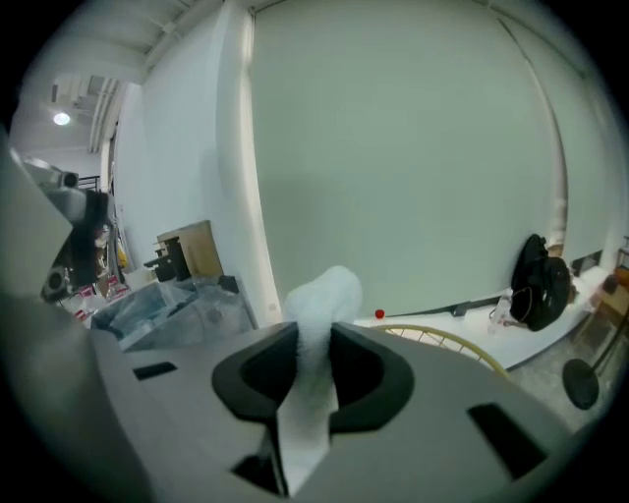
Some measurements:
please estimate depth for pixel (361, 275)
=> ~57.0 cm.
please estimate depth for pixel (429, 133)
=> ~37.1 cm.
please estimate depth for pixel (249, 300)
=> ~50.2 cm.
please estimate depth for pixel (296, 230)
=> ~56.5 cm.
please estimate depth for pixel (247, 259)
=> ~51.0 cm.
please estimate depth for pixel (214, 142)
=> ~37.0 cm.
